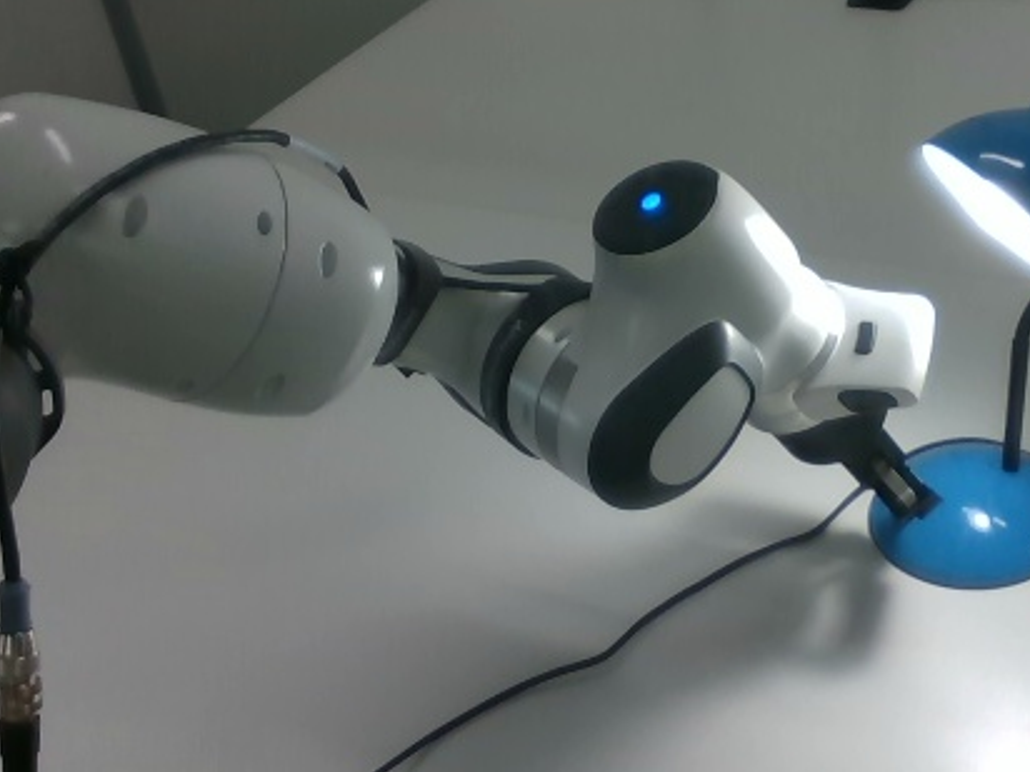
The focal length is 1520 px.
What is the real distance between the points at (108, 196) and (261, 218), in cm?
6.1
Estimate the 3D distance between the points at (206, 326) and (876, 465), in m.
0.468
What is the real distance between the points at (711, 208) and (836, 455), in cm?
21.6
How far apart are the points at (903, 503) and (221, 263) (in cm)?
48.7
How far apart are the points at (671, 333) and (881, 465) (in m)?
0.220
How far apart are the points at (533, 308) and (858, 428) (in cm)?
21.2
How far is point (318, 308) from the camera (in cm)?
60.3
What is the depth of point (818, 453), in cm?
90.5
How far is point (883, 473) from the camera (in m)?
0.927
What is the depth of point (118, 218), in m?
0.551
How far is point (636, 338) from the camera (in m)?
0.764
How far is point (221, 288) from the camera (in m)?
0.578
